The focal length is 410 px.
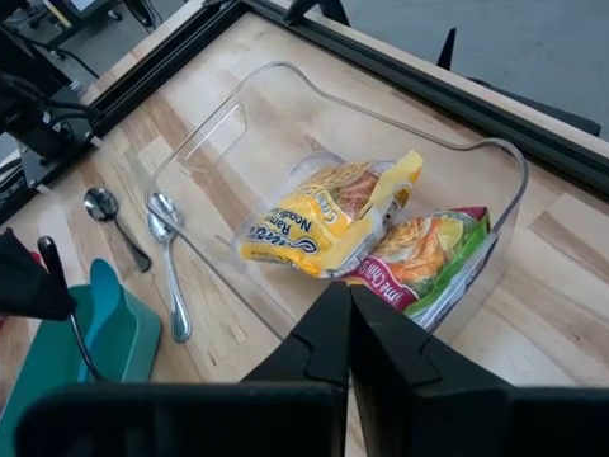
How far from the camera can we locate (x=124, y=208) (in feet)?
1.728

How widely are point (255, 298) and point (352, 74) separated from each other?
279mm

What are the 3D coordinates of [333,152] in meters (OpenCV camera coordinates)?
(0.030, -0.077, 0.424)

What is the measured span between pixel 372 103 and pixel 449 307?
27.8 cm

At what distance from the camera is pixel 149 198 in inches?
20.29

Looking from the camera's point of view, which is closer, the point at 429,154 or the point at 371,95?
the point at 429,154

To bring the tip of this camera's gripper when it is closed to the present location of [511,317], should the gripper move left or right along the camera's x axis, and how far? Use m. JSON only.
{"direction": "right", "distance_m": 0.130}

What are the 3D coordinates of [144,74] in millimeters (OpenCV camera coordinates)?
(-258, -248, 666)

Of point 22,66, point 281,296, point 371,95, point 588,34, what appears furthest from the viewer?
point 588,34

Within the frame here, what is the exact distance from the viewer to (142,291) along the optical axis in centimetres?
43.8

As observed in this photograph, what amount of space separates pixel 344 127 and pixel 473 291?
0.725ft

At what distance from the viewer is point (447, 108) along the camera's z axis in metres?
0.381

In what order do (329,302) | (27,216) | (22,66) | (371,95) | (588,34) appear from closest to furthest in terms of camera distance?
(329,302), (371,95), (27,216), (22,66), (588,34)

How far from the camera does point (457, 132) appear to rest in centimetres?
37.3

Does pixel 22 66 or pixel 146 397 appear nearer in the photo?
pixel 146 397

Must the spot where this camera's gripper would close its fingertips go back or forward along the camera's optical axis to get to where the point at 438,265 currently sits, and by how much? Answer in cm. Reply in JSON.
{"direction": "forward", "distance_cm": 10.6}

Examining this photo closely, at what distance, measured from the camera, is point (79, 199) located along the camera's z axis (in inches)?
22.88

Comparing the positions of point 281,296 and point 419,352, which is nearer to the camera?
point 419,352

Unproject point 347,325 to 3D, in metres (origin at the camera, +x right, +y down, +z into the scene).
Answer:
(0.008, 0.018, 0.078)

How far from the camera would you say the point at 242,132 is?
1.653ft

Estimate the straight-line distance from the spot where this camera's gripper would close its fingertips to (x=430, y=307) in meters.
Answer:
0.112

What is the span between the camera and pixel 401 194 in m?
0.284

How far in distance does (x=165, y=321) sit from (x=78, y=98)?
52.8 centimetres

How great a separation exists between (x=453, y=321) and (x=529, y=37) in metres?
1.599

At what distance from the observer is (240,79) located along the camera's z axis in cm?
56.5

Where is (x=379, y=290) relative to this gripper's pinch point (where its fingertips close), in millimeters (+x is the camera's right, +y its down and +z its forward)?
(30, 16, 122)

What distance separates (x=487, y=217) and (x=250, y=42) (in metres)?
0.504
